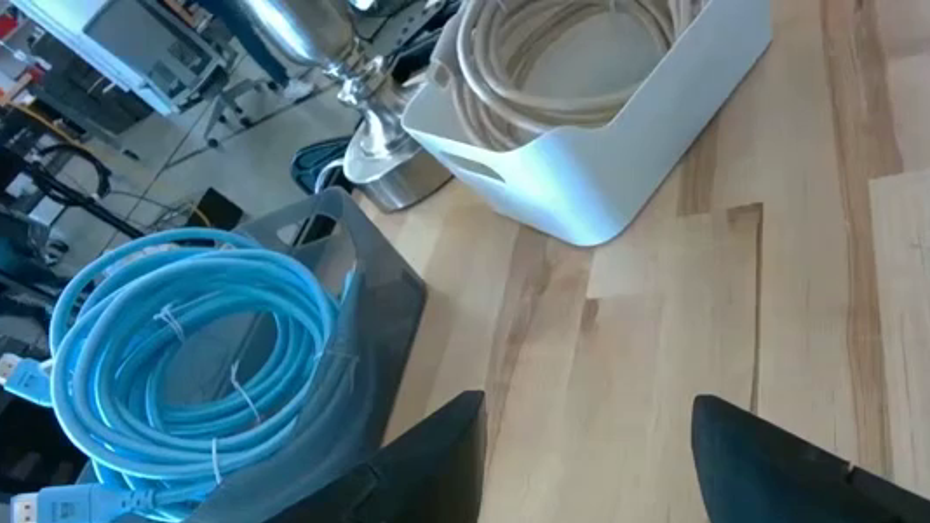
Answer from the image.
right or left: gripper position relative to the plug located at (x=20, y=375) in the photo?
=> right
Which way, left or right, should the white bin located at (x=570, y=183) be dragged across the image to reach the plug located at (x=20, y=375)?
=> left
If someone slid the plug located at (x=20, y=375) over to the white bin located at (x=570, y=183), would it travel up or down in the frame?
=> up
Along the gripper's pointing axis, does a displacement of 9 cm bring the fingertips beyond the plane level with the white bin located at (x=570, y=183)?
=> nope
